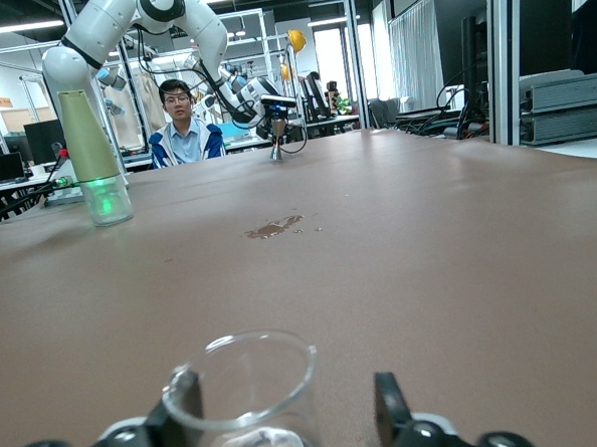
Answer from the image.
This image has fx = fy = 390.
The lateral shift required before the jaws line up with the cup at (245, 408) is 23 millimetres to the left.
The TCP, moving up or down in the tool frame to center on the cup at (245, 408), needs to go 28 millimetres down.
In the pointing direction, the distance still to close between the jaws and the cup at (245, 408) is 29 millimetres.
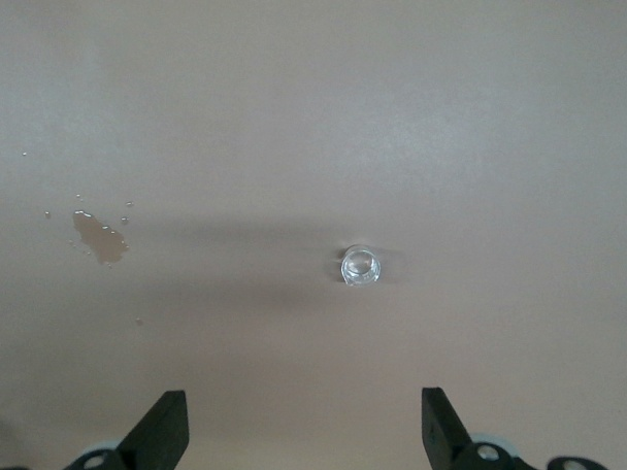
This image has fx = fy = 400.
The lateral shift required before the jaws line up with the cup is 57 millimetres to the right.
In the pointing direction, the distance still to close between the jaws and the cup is 418 millimetres.
